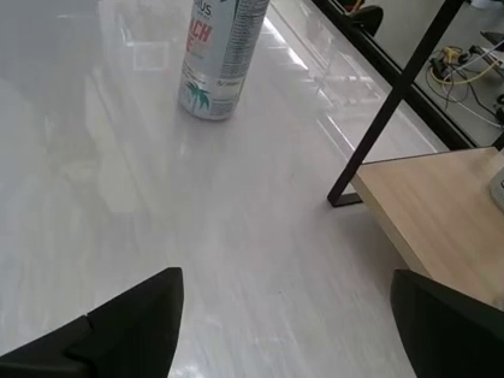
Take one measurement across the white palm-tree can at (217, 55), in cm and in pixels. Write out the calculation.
Actual size: about 5.5 cm
Edges: (185, 49), (249, 62)
Size in the image = sqrt((249 - 185)^2 + (62 - 49)^2) = 65 px
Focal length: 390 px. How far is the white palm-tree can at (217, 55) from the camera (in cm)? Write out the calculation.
Depth = focal length * actual size / size in the image = 390 * 5.5 / 65 = 33.0 cm
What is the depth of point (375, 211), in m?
0.30
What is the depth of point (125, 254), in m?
0.26
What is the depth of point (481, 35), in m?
3.44
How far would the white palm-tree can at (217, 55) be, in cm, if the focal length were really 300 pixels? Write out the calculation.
Depth = focal length * actual size / size in the image = 300 * 5.5 / 65 = 25.4 cm
